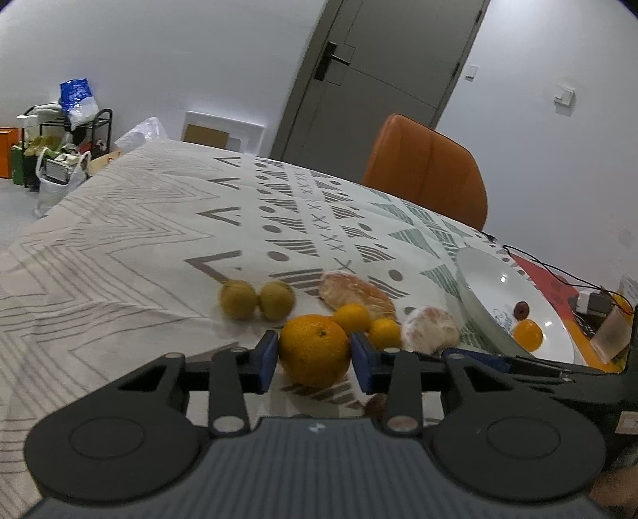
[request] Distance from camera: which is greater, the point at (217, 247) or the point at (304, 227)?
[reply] The point at (304, 227).
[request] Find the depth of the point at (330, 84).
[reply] 139.5 cm.
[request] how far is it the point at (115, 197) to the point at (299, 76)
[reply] 146.0 cm.
